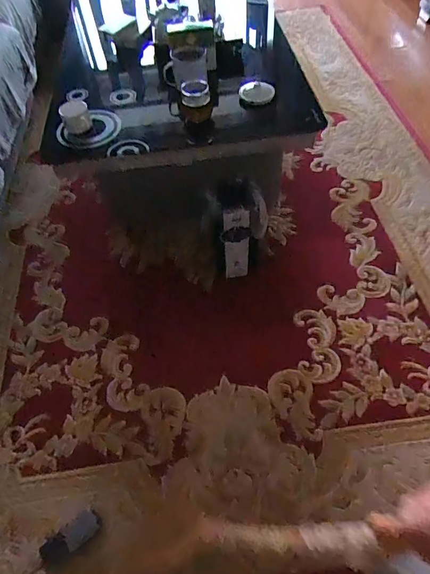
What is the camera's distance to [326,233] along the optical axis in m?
1.438

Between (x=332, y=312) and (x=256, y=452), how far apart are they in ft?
1.574

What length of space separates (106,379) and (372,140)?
1348 mm

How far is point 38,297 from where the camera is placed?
1.282 meters

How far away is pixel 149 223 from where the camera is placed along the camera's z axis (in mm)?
1301

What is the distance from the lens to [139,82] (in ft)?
4.715

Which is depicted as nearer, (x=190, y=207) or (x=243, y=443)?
(x=243, y=443)

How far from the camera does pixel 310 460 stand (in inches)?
40.32

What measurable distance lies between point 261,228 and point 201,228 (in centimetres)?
21.6

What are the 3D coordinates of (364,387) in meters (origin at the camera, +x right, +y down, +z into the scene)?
(0.415, 0.279, 1.118)

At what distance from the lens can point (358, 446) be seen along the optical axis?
1039mm

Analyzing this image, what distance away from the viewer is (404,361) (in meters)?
1.149

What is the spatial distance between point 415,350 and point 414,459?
0.307 m

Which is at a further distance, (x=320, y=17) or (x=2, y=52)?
(x=320, y=17)

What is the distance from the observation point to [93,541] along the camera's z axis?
0.928m

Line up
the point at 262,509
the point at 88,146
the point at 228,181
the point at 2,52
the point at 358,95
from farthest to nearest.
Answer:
the point at 358,95, the point at 2,52, the point at 228,181, the point at 88,146, the point at 262,509

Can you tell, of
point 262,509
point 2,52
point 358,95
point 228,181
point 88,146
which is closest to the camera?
point 262,509

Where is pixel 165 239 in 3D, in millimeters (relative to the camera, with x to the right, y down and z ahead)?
(-164, -155, 1331)

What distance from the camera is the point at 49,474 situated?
3.330 feet

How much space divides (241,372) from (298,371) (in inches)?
13.05

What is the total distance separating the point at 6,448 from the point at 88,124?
86.4 cm

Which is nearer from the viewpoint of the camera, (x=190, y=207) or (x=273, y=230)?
(x=190, y=207)

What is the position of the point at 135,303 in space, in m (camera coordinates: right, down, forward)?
(-0.285, 0.060, 1.446)
